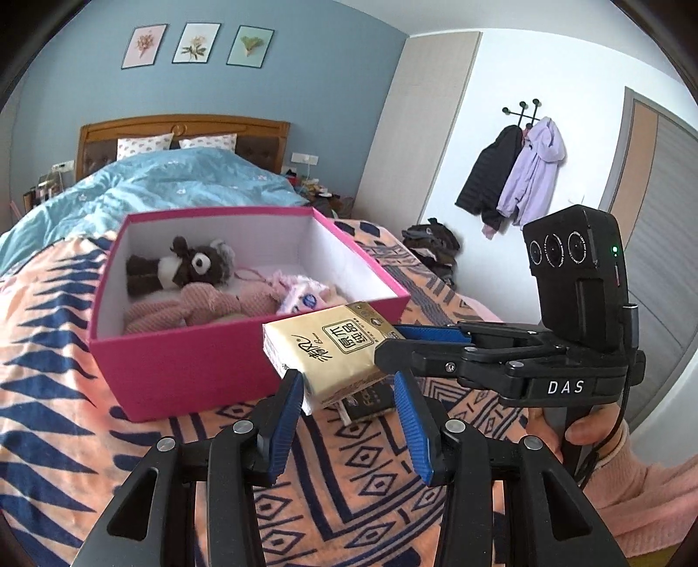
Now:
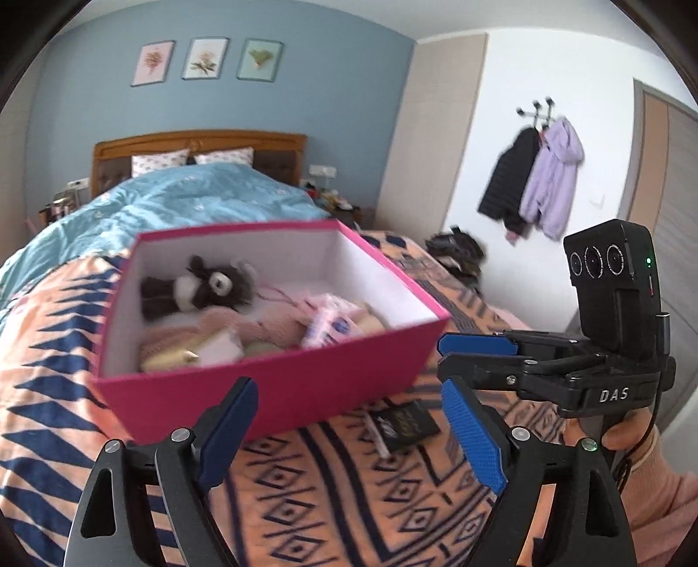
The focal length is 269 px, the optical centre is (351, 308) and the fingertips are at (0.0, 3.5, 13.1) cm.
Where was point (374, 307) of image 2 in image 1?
[343, 288]
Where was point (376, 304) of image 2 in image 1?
[344, 286]
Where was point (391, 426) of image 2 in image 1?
[354, 395]
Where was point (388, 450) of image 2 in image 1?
[350, 418]
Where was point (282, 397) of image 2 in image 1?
[253, 361]
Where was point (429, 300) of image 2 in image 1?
[391, 282]
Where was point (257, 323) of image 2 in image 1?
[233, 297]
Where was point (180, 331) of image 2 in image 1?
[162, 306]
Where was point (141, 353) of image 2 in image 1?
[127, 327]
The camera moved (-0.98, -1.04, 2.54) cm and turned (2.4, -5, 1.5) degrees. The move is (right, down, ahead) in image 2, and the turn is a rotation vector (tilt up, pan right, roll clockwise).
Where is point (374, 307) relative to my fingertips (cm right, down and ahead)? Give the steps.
Same point in image 1: (343, 288)
Lens distortion: small
With the camera's turn undone = (343, 288) rotated by (-2.4, 5, -1.5) degrees = (366, 299)
Disparity in x = 366 − 374 = -8 px, too small to triangulate
Estimated depth ≈ 34.3 cm
Right of the camera = (x − centre x) × depth ÷ focal length = (374 − 351) × 34.3 ÷ 269 = 2.9 cm
Down from the camera = (y − centre y) × depth ÷ focal length = (307 − 308) × 34.3 ÷ 269 = -0.1 cm
Offset = (right, down, depth) − fingertips = (2.9, -0.1, 34.3) − (0.0, 3.5, 13.1) = (2.9, -3.6, 21.2) cm
Between the fingers? no
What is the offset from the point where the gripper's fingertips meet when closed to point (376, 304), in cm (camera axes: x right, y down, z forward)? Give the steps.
Same point in image 1: (344, 286)
Lens distortion: small
With the camera's turn undone = (344, 286) rotated by (-2.4, 5, -1.5) degrees = (367, 297)
Disparity in x = 367 − 376 = -9 px, too small to triangulate
Estimated depth ≈ 34.0 cm
Right of the camera = (x − centre x) × depth ÷ focal length = (376 − 351) × 34.0 ÷ 269 = 3.2 cm
Down from the camera = (y − centre y) × depth ÷ focal length = (304 − 308) × 34.0 ÷ 269 = -0.5 cm
Offset = (right, down, depth) − fingertips = (3.2, -0.5, 34.0) − (0.0, 3.5, 13.1) = (3.2, -4.0, 20.9) cm
Between the fingers? no
